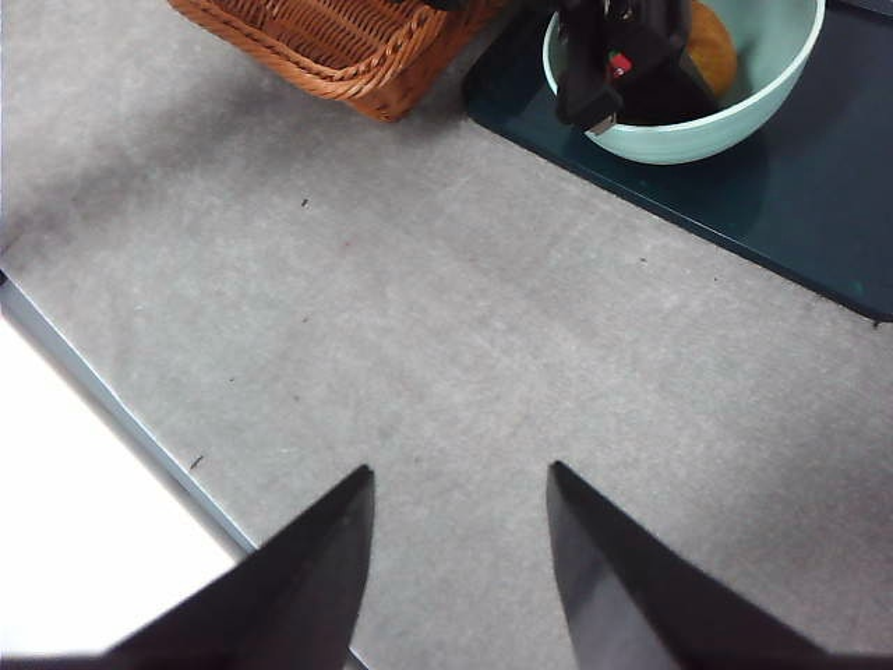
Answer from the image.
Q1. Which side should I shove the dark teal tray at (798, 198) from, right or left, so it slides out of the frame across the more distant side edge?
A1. Right

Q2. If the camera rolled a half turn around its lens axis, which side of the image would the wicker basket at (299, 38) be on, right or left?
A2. Right

